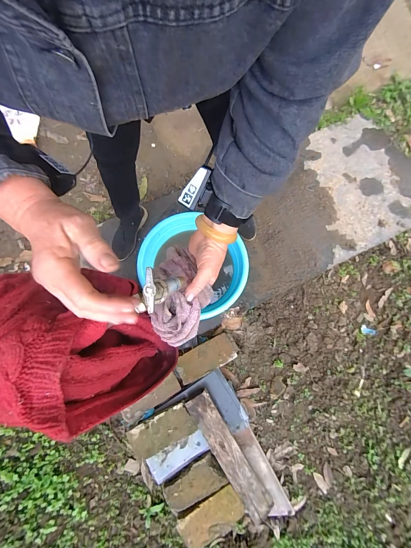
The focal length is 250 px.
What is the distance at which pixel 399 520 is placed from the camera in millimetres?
1060

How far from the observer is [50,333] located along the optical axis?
29.8 cm

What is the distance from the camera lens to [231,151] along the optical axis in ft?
1.075

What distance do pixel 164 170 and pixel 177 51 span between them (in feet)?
3.968

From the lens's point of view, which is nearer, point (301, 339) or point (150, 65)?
point (150, 65)

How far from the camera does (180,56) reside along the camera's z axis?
0.188 metres

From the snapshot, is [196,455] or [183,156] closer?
[196,455]

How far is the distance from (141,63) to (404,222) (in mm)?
1493

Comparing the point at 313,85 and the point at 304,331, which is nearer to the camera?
the point at 313,85

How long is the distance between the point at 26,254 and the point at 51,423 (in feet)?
4.037

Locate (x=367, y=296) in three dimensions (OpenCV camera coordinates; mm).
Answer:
(774, 107, 1204)

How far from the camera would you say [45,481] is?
102.5 cm

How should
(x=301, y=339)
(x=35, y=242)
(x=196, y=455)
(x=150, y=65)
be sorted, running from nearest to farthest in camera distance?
(x=150, y=65) < (x=35, y=242) < (x=196, y=455) < (x=301, y=339)

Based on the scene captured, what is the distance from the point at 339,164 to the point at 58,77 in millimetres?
1457

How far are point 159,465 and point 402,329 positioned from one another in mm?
1233

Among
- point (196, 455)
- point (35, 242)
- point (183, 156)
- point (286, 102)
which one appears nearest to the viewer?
point (35, 242)

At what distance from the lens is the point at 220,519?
0.964 metres

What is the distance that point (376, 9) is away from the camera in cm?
19.6

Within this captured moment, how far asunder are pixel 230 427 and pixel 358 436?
571mm

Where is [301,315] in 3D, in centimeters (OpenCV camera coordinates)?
(43.7, 19.1, 115.1)

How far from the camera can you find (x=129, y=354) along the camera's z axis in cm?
42.7

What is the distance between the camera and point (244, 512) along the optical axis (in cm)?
97.0

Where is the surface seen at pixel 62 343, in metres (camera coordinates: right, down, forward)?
(-0.168, 0.082, 0.296)
